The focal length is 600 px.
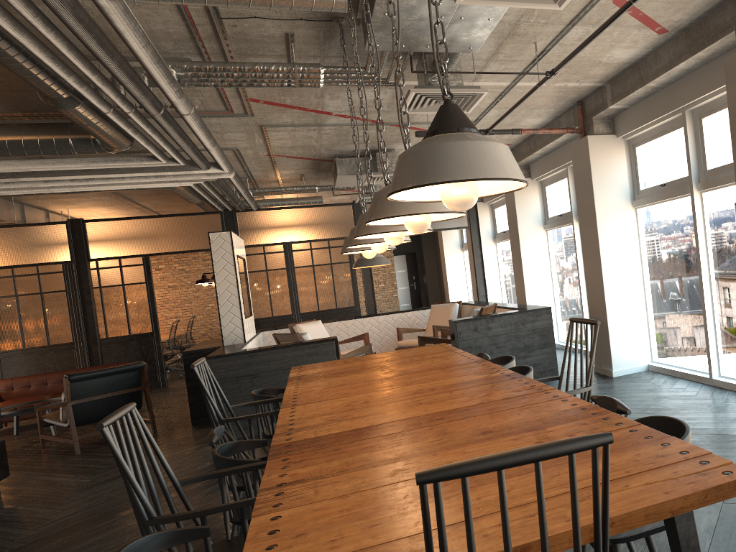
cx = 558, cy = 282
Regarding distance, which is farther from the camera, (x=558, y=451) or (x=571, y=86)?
(x=571, y=86)

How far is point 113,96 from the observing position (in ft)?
12.6

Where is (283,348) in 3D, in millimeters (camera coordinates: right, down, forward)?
(-2706, 661, 5907)

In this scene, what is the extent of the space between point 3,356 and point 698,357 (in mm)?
10429

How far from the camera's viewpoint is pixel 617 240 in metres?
6.65

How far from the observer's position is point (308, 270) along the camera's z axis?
35.6ft

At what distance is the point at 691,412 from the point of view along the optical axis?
15.9 feet

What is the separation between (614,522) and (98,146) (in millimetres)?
5933

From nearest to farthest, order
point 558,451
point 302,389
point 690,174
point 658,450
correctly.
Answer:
point 558,451
point 658,450
point 302,389
point 690,174

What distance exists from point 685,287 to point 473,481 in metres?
4.77

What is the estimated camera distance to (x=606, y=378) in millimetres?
6584

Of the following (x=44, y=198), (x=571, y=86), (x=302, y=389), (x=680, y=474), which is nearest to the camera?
(x=680, y=474)

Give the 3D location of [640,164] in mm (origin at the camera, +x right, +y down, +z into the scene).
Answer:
(914, -1312, 6659)

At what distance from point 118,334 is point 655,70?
9.57m

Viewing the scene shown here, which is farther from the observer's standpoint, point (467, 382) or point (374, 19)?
point (374, 19)

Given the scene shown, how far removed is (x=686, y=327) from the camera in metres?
6.16

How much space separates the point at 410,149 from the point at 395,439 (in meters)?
1.13

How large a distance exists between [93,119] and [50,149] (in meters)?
1.14

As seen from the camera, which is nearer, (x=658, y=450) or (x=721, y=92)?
(x=658, y=450)

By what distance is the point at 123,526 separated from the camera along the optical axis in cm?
376

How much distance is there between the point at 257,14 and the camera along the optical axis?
375 cm

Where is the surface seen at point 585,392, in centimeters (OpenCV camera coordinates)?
(14, 55, 298)

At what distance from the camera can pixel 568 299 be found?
893 centimetres
